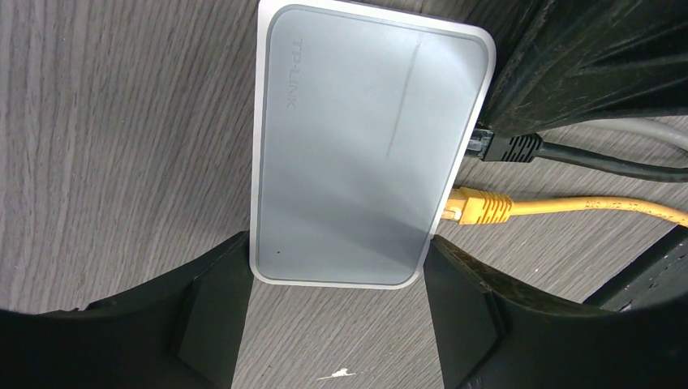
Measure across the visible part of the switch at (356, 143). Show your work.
Real size ≈ 7.0 cm
Edges: (253, 140), (466, 148)
Size in pixels = √((466 - 253)² + (148 - 140)²) = 213 px
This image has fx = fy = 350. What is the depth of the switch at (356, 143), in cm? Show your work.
Depth = focal length × real size / size in pixels = 350 × 7.0 / 213 = 11.5 cm
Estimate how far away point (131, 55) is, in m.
0.112
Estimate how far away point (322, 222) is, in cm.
12.7
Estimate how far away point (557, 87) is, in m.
0.091
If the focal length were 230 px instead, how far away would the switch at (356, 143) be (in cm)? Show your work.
Depth = focal length × real size / size in pixels = 230 × 7.0 / 213 = 7.6 cm
